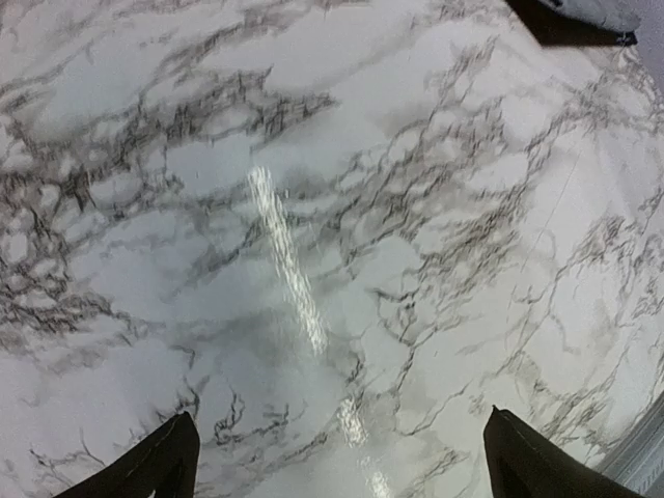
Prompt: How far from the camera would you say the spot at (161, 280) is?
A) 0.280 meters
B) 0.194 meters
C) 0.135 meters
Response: B) 0.194 meters

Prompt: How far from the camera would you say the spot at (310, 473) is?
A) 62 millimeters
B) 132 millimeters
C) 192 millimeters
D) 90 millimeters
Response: C) 192 millimeters

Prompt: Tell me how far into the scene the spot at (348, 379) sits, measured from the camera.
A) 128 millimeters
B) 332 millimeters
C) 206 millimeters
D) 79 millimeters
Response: C) 206 millimeters

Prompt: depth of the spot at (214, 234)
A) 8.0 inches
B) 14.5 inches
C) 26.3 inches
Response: A) 8.0 inches

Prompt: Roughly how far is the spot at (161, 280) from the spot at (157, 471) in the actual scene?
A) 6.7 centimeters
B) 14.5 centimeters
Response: B) 14.5 centimeters

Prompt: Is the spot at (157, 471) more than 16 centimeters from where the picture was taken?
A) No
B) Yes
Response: A) No

